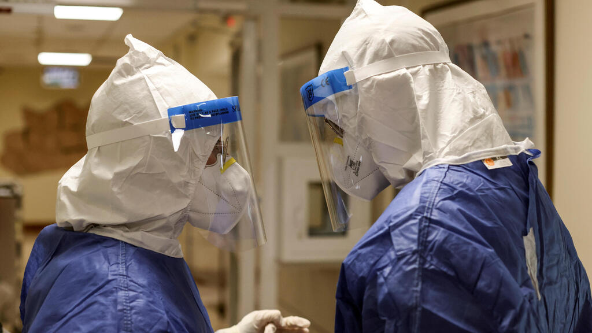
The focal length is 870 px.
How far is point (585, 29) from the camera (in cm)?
171.4
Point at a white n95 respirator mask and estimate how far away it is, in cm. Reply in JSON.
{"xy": [220, 196], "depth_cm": 134.4}
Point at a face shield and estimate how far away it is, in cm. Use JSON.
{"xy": [341, 134], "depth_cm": 130.5}
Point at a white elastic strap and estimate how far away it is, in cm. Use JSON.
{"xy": [395, 65], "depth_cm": 121.5}
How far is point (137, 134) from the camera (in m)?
1.242
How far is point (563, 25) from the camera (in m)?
1.788
